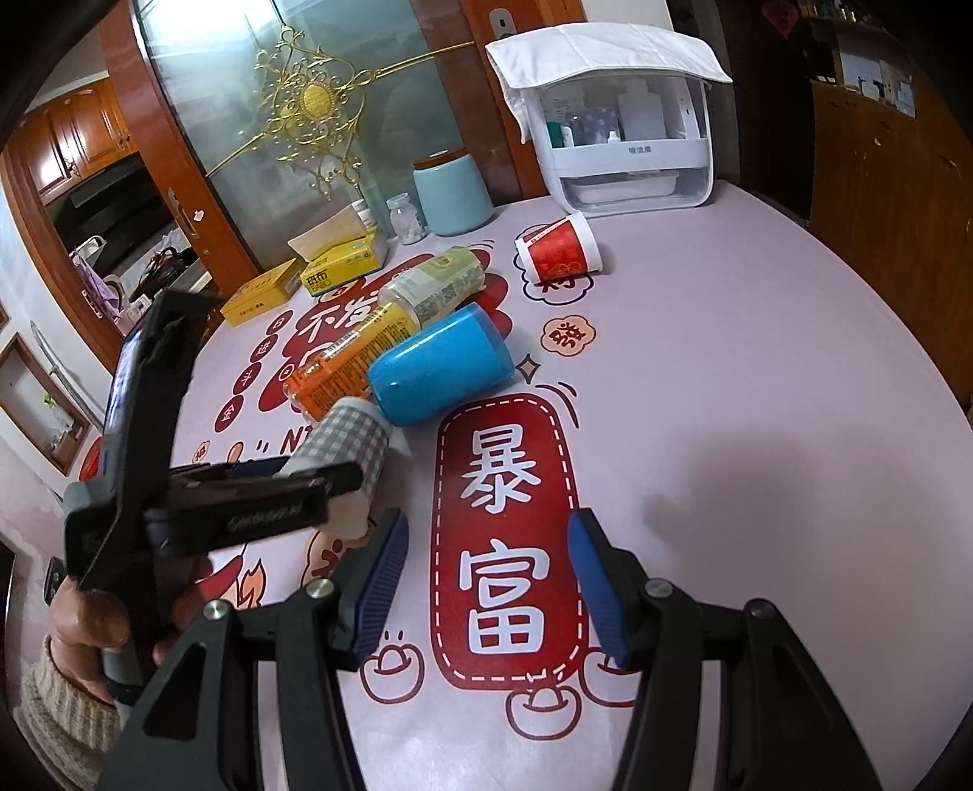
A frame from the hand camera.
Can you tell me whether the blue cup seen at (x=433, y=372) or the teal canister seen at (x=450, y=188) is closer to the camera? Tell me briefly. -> The blue cup is closer.
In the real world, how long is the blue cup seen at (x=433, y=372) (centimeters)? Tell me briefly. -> Roughly 10.2 cm at its longest.
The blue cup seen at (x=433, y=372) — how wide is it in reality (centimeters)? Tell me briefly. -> roughly 6.1 cm
